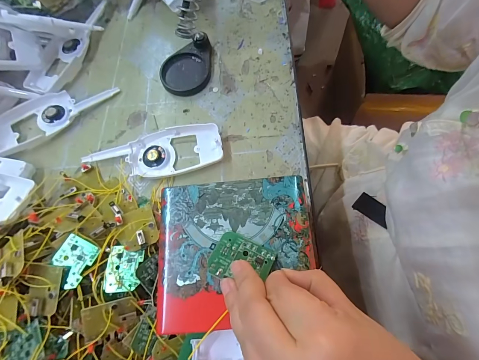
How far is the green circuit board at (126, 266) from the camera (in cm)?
25.0
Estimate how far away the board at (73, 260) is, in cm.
24.4
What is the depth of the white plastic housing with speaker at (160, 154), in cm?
31.7
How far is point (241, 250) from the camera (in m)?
0.18
